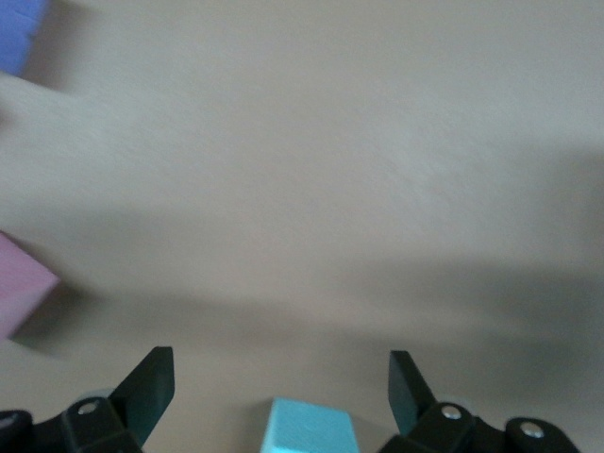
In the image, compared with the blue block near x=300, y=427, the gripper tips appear higher.
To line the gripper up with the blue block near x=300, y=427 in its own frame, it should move 0.3 inches to the right and 2.9 inches down.
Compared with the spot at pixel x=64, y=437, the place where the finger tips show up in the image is higher.
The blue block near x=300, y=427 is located 4.0 inches from the end effector's fingertips.
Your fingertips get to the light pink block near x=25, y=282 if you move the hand 6.8 inches to the left, 0.8 inches up and 3.0 inches forward.
